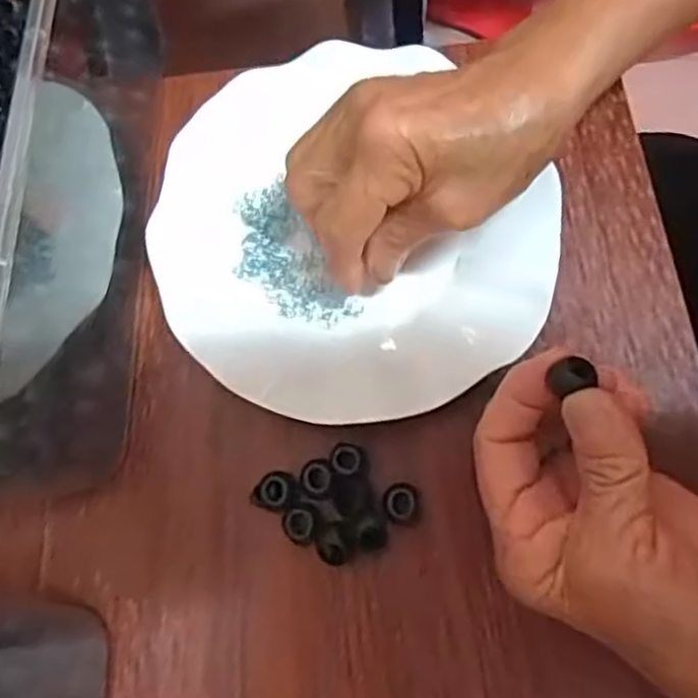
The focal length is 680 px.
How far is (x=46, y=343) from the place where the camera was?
304mm

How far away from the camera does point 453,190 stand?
24.6 cm

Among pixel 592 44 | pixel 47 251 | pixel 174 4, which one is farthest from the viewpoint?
pixel 174 4

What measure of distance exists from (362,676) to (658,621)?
11.9cm

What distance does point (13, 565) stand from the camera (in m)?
0.29

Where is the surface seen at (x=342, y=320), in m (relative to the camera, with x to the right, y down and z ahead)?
(-0.003, -0.016, 0.314)

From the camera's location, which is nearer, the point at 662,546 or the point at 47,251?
the point at 662,546

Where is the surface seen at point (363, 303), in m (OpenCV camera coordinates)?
(0.006, -0.024, 0.316)

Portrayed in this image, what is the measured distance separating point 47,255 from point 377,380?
171mm

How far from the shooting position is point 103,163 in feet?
1.07

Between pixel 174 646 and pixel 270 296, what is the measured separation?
0.15m

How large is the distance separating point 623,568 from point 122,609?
197 mm

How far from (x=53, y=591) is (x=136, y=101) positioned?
22.5 cm

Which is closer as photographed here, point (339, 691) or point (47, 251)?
point (339, 691)

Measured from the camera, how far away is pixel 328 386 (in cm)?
29.7

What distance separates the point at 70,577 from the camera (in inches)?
11.88

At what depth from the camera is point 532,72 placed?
0.24 meters

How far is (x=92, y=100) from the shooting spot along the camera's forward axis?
1.074 ft

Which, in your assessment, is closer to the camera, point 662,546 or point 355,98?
point 662,546

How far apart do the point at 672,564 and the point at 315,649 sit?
14.3cm

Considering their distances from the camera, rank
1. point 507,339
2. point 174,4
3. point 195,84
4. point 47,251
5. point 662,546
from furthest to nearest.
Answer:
point 174,4, point 195,84, point 47,251, point 507,339, point 662,546

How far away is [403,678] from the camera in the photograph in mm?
288

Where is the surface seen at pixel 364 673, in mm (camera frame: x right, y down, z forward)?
(6, 119, 290)
